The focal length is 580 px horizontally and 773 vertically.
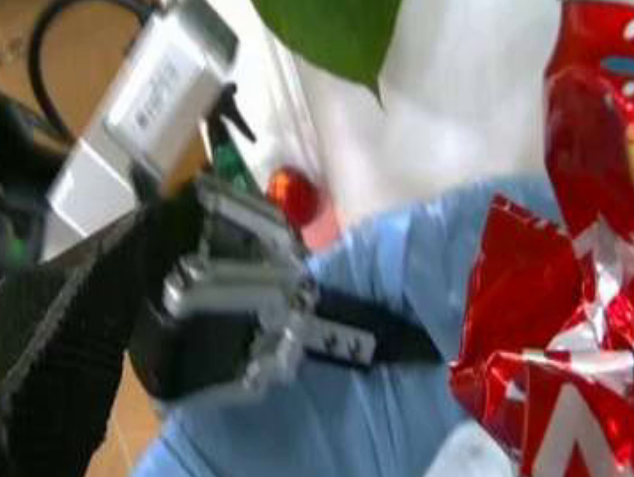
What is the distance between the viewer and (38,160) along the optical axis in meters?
0.209

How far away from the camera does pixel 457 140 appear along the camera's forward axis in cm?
56.3

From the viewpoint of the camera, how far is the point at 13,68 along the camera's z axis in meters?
0.922

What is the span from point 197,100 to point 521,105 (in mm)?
419

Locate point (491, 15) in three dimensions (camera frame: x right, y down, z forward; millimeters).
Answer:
(147, -141, 477)

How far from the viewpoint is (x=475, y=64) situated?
509mm

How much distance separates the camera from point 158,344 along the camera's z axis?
203 millimetres

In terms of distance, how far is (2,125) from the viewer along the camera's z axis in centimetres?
21.1

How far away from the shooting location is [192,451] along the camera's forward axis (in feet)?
0.828

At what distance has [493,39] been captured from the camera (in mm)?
493

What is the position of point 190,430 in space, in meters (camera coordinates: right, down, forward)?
(-0.055, 0.062, 0.253)

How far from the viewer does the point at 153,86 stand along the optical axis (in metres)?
0.193

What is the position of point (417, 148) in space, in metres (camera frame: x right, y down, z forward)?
(0.101, -0.069, 0.579)
